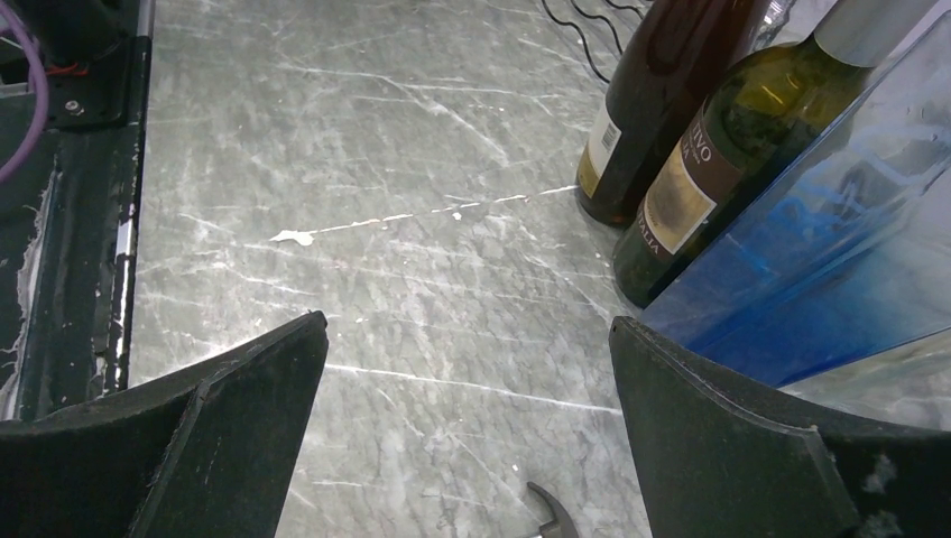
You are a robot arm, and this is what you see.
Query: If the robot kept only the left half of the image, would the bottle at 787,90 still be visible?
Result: No.
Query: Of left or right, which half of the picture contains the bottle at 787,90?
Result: Right.
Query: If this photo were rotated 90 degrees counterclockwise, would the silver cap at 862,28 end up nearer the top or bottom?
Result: Top.
